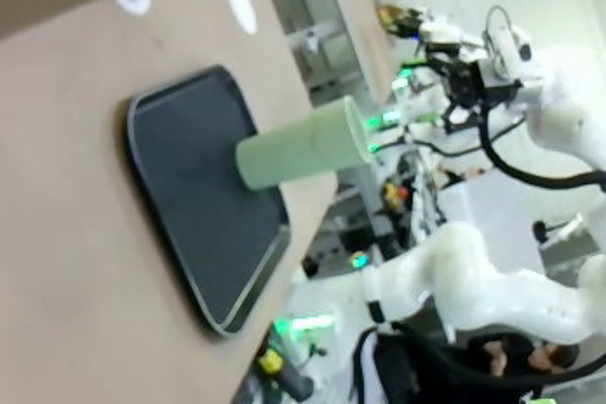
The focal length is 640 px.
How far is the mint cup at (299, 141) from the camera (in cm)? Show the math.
True size ≈ 6.9 cm
Endpoints: (294, 120), (308, 175)
Size in pixels = √((308 - 294)² + (175 - 120)²) = 57 px
Distance from the camera = focal length × true size / size in pixels = 640 × 6.9 / 57 = 77.5 cm
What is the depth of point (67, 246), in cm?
45.5
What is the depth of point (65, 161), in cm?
48.1
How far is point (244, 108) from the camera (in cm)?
87.1
